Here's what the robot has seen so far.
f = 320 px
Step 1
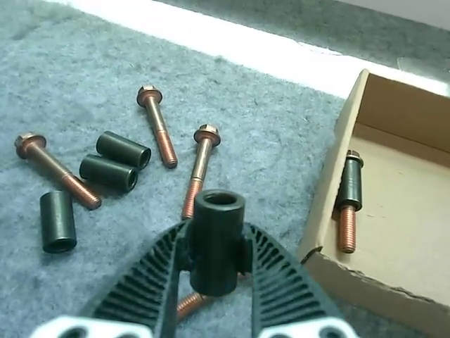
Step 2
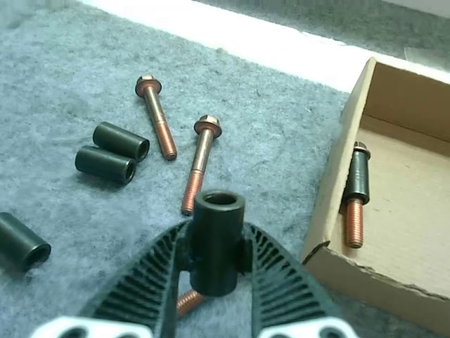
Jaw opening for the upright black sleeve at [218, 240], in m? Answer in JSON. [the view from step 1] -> {"result_m": 0.022}
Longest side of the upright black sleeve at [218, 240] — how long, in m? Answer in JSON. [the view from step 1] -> {"result_m": 0.040}
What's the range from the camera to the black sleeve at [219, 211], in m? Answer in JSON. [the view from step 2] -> {"result_m": 0.111}
